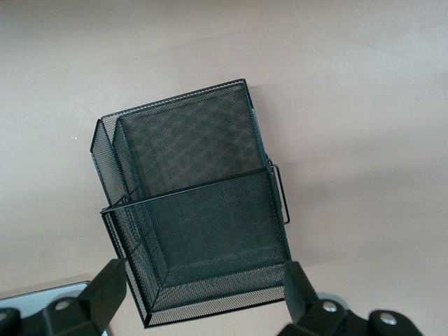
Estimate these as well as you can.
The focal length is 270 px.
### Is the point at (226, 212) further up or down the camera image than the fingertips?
The point at (226, 212) is further up in the camera image.

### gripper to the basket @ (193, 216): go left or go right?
Left for the basket @ (193, 216).

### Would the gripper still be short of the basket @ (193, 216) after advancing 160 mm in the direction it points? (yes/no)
yes

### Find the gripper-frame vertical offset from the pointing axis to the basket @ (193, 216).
It's 77 mm down in the gripper's frame.

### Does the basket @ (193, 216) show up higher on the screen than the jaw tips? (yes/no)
Yes.

